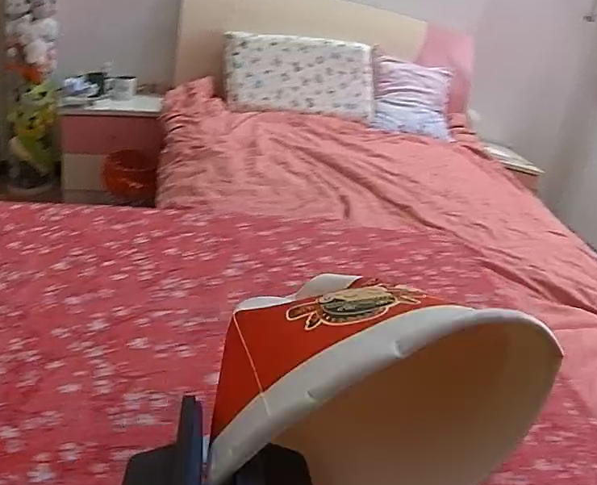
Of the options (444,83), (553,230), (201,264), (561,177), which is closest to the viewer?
(201,264)

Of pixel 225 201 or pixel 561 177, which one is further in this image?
pixel 561 177

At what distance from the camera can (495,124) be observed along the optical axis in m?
2.581

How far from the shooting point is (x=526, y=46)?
2.398 m

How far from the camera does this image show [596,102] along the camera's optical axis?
8.571 ft

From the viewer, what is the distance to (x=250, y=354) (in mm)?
103

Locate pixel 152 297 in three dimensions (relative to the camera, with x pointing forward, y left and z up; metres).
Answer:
(0.354, 0.108, -0.040)

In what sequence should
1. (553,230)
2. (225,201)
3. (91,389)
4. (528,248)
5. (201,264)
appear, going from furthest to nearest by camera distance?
1. (553,230)
2. (528,248)
3. (225,201)
4. (201,264)
5. (91,389)

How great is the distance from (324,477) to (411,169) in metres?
1.627

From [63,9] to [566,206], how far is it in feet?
9.824

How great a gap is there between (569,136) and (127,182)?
2.578m

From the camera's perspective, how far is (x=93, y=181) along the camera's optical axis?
185.9 cm

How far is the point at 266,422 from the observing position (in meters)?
0.083

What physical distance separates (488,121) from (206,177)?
6.252ft

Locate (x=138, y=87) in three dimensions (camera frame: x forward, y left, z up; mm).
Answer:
(2024, 675, 692)

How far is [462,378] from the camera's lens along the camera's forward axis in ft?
0.424

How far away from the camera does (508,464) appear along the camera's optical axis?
0.280m

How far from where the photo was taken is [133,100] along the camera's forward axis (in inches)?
74.31

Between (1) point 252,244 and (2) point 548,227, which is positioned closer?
(1) point 252,244

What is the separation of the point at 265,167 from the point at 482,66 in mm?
1652

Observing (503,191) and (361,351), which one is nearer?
(361,351)

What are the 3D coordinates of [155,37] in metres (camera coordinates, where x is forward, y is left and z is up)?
(1.973, 0.588, 0.906)

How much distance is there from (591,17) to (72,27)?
2818 millimetres
